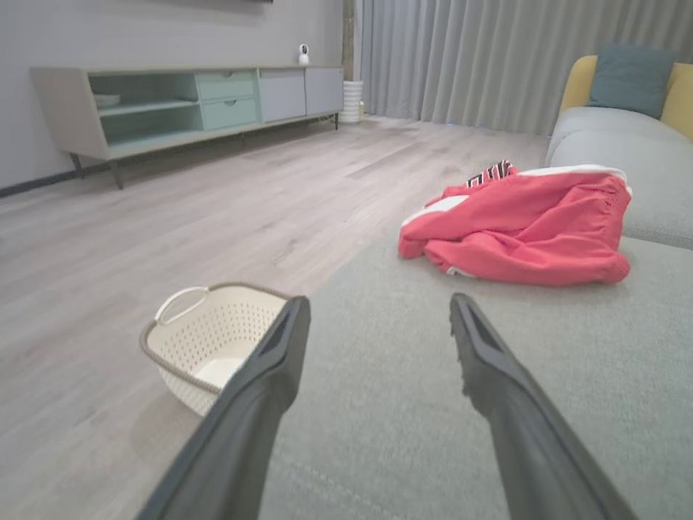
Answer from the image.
Q: nearer the camera? the spot at (396, 158) or the spot at (329, 40)
A: The spot at (396, 158).
Q: Camera-to-spot at (132, 266) range? A rough figure will do.
A: 1.1 m.
Q: How far is the spot at (97, 271) away from the spot at (18, 187)? A rough figure will do.
A: 1.0 m.
